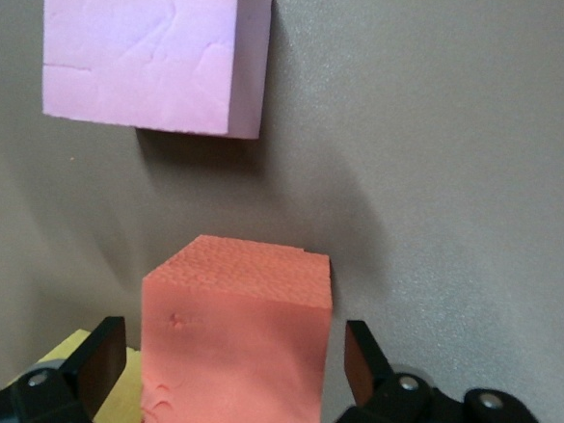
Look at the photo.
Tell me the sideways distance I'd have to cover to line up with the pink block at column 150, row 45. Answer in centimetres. 2.1cm to the left.
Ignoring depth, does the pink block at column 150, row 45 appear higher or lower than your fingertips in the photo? Higher.
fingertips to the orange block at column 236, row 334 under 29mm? No.
